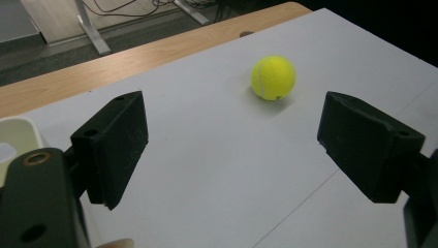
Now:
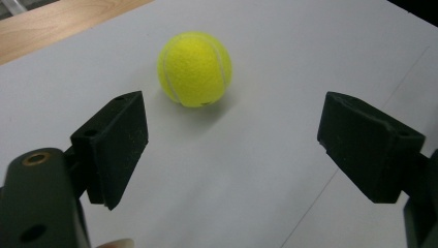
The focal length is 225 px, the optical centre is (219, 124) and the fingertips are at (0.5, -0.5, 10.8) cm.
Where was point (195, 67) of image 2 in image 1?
[278, 73]
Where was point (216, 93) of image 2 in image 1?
[286, 91]
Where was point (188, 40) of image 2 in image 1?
[274, 59]
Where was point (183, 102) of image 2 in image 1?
[264, 95]
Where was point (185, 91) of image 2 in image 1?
[270, 87]
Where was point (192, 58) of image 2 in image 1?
[277, 68]
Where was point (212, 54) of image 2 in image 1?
[287, 67]
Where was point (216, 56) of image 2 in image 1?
[289, 69]
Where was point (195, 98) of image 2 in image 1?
[275, 92]
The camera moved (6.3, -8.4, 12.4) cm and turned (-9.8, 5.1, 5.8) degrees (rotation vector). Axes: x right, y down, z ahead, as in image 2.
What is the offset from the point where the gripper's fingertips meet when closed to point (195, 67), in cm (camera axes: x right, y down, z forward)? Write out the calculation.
Match in image 1: (278, 73)
Lens distortion: small
Without the rotation = (278, 73) rotated by (9.8, -5.1, -5.8) degrees = (252, 27)
Shift in x = 252 - 195 = 57 px
Pixels from centre = 252 - 219 = 33 px
Depth = (focal length · move right - pixels from centre · move ahead) / shift = (225 · 6.3 - 33 · 12.4) / 57 = (1417.5 - 409.2) / 57 = 1008.3 / 57 = 17.7 cm
Right of the camera = (x - centre x) · depth / focal length = (195 - 219) · 17.7 / 225 = -1.9 cm
Down from the camera = (y - centre y) · depth / focal length = (67 - 124) · 17.7 / 225 = -4.5 cm
Offset = (right, down, depth) - fingertips = (-1.9, -4.5, 17.7) - (0.5, -0.5, 10.8) = (-2.4, -4.0, 6.9) cm
Between the fingers? no
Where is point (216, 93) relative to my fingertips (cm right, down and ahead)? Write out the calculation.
Match in image 1: (286, 91)
Lens distortion: small
Without the rotation = (286, 91) rotated by (9.8, -5.1, -5.8) degrees = (261, 46)
Shift in y = 46 - 93 = -47 px
Pixels from centre = 46 - 124 = -78 px
Depth = (focal length · move down - pixels from centre · move ahead) / shift = (225 · (-8.4) - (-78) · 12.4) / (-47) = (-1890 - (-967.2)) / (-47) = -922.8 / (-47) = 19.6 cm
Right of the camera = (x - centre x) · depth / focal length = (216 - 219) · 19.6 / 225 = -0.3 cm
Down from the camera = (y - centre y) · depth / focal length = (93 - 124) · 19.6 / 225 = -2.7 cm
Offset = (right, down, depth) - fingertips = (-0.3, -2.7, 19.6) - (0.5, -0.5, 10.8) = (-0.8, -2.2, 8.8) cm
Between the fingers? no
